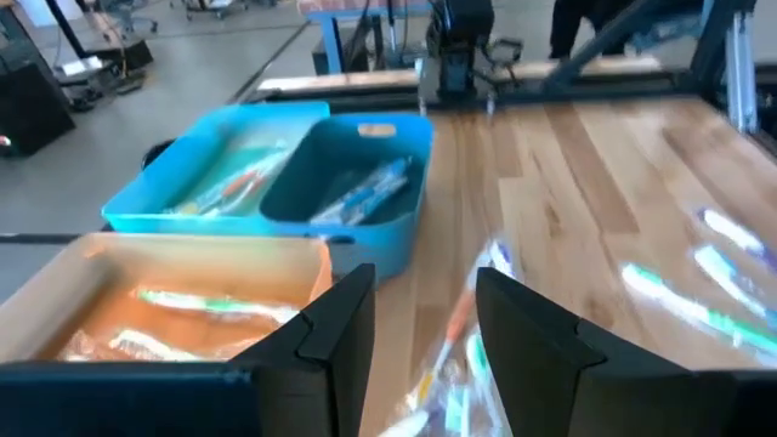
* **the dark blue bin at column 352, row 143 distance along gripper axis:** 0.403 metres.
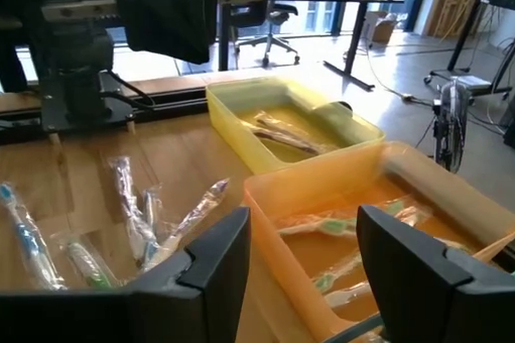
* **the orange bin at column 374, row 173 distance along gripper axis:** 0.340 metres.
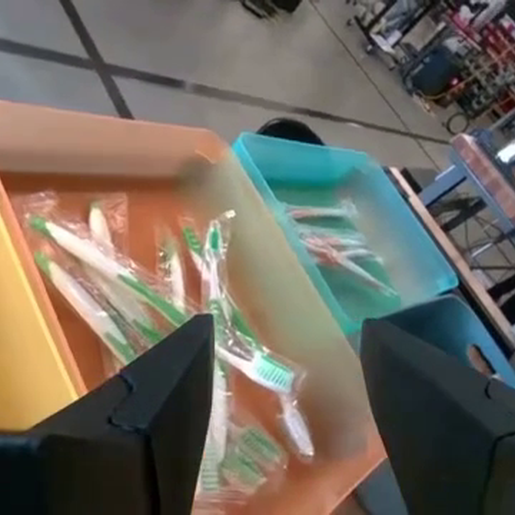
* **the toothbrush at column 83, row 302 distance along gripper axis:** 0.133 metres.
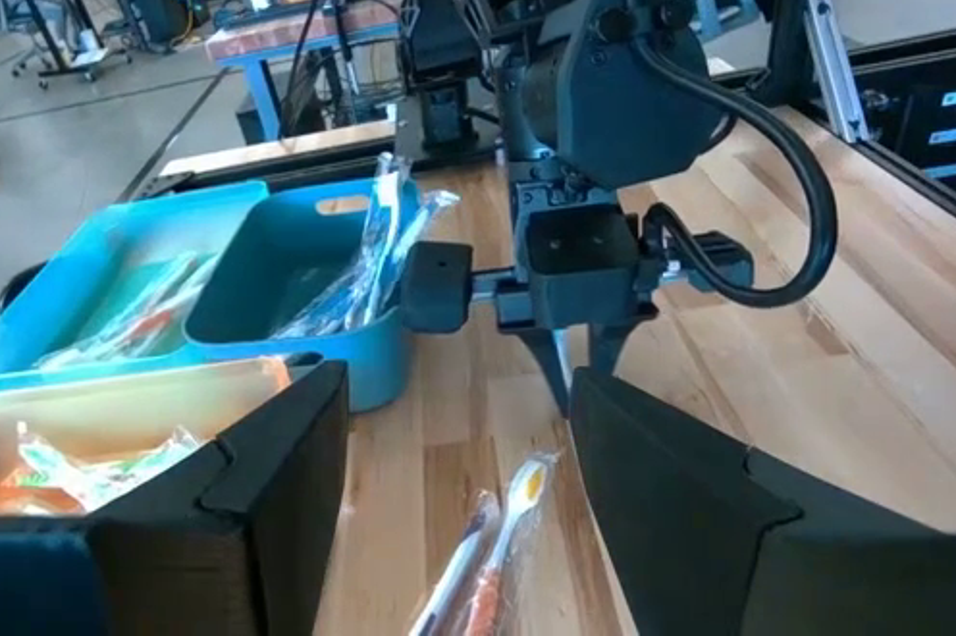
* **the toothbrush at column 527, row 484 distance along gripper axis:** 0.184 metres.
